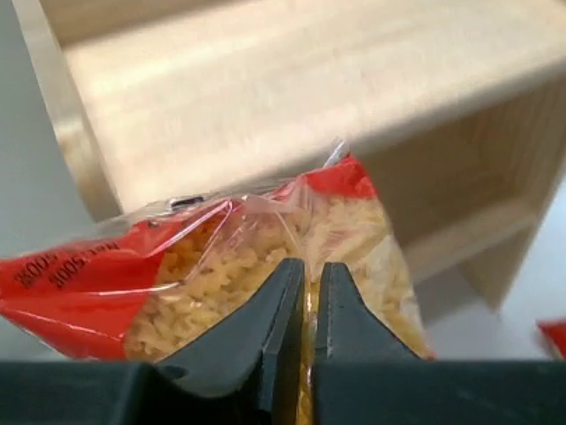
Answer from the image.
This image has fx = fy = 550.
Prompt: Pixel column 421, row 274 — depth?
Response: Approximately 0.522 metres

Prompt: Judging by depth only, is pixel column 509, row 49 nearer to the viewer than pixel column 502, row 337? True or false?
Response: True

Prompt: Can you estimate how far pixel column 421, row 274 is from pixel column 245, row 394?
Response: Approximately 0.482 metres

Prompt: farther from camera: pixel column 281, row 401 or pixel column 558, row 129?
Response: Pixel column 558, row 129

